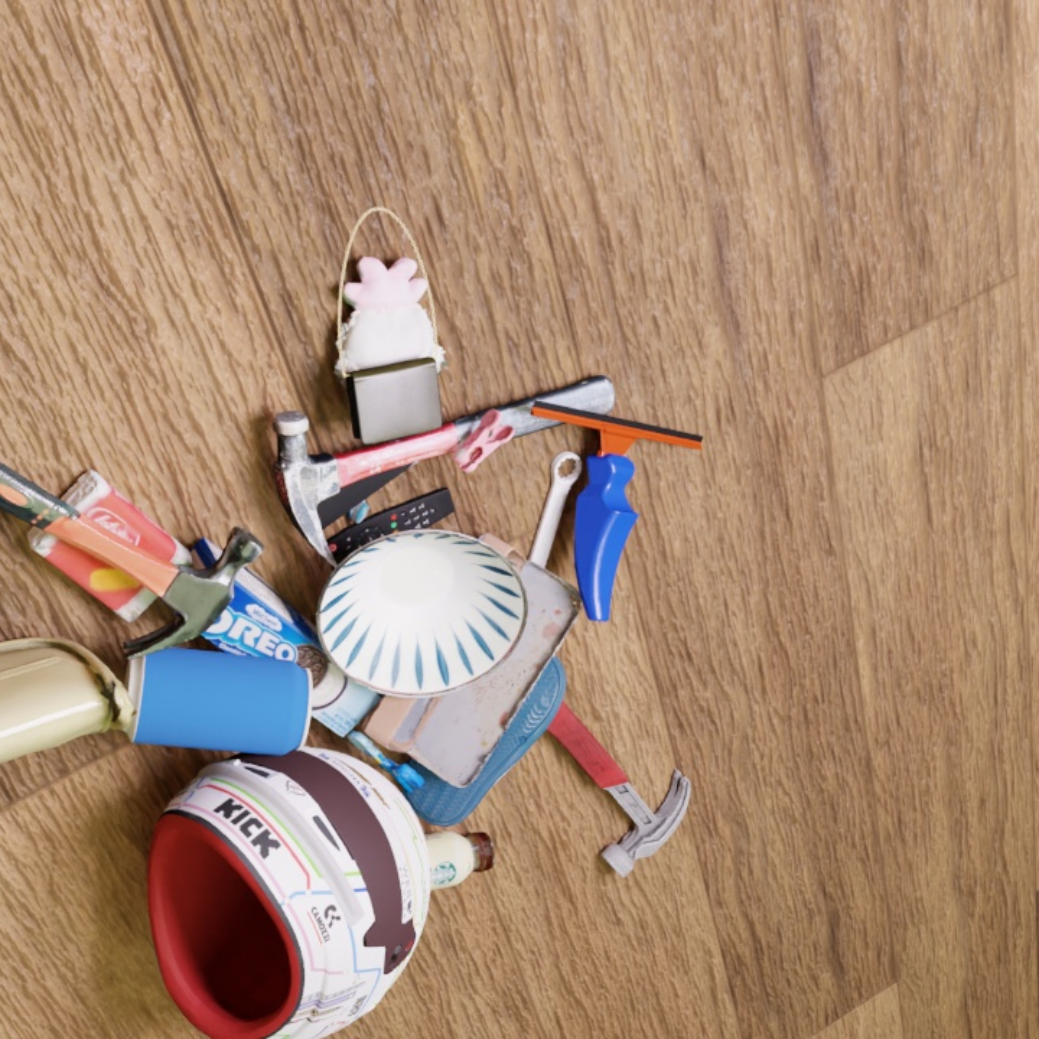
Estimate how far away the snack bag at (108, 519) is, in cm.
106.3
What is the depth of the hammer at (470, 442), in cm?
114.1
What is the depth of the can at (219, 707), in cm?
108.1
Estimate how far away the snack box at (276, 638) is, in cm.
115.4
